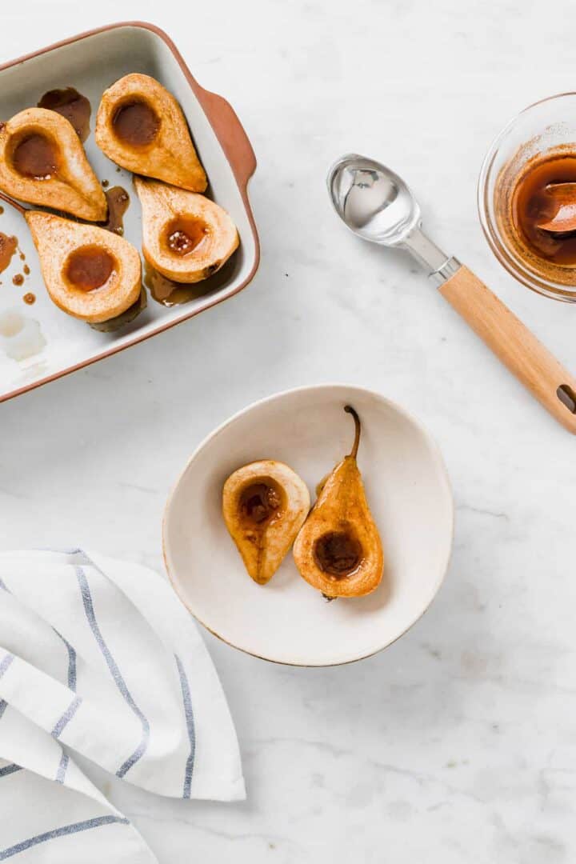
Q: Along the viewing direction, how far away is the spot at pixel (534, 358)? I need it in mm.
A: 748 millimeters
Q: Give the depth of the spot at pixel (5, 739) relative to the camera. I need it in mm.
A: 757 millimeters
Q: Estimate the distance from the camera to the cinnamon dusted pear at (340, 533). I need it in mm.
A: 732 millimeters
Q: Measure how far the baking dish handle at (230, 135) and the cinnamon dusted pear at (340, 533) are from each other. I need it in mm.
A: 245 millimeters
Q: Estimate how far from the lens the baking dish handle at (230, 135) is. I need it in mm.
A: 732 millimeters
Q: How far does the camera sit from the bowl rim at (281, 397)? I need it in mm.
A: 712 millimeters
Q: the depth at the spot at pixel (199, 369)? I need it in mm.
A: 775 millimeters
